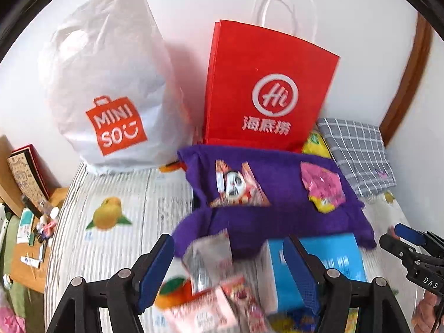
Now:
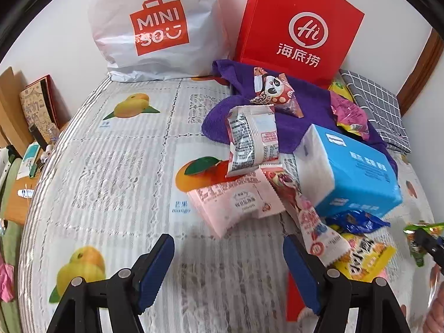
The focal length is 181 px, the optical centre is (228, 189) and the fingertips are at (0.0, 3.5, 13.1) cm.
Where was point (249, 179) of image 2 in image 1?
[209, 299]
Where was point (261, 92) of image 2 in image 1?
[223, 194]
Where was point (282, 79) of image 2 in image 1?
[244, 173]
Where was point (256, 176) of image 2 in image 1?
[215, 293]
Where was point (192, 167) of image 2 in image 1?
[164, 288]
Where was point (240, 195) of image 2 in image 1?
[201, 315]
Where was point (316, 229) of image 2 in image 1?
out of view
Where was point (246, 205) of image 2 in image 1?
[205, 323]
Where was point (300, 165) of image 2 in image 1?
[258, 271]
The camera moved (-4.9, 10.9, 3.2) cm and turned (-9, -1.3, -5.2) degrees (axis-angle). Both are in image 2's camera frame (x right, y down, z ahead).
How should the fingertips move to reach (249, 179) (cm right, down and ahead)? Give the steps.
Same point in image 1: (209, 299)
Lens distortion: too large to triangulate
Depth ≈ 17.5 cm
Right of the camera = (x − centre x) × depth ÷ focal length = (249 − 228) × 17.5 ÷ 181 = 2.0 cm
Down from the camera = (y − centre y) × depth ÷ focal length = (179 − 189) × 17.5 ÷ 181 = -1.0 cm
Offset = (right, down, depth) − fingertips = (2.0, -1.0, 17.5) − (0.0, 3.5, 13.1) = (2.0, -4.5, 4.4) cm
Is that point where the fingertips would close? no
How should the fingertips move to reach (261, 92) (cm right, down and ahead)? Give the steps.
Same point in image 1: (223, 194)
Lens distortion: too large to triangulate
Depth ≈ 24.1 cm
Right of the camera ≈ 4.9 cm
Down from the camera ≈ -14.7 cm
Offset = (right, down, depth) − fingertips = (4.9, -14.7, 24.1) − (0.0, 3.5, 13.1) = (4.9, -18.2, 11.0) cm
Is that point where the fingertips would close? no
